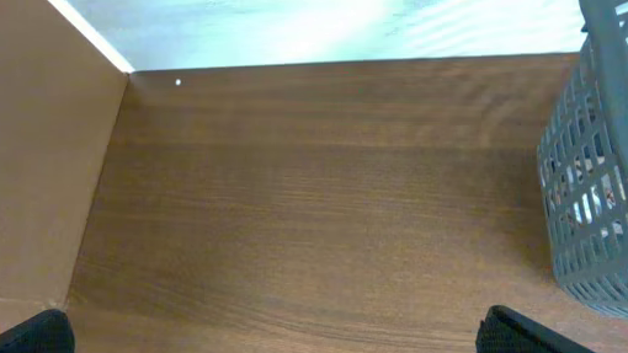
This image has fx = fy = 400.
* **the spot at pixel <122, 39> z distance from camera:** 0.655 metres
* **viewer distance to the spot at pixel <144, 223>:** 0.617 metres
* **measured depth of the spot at pixel <46, 278>:** 0.567 metres
* **the spot at pixel <42, 19> distance to camera:** 0.558 metres
* **the spot at pixel <557, 43> z distance from camera:** 0.570 metres
* **distance camera to the spot at pixel <92, 260>:** 0.611 metres
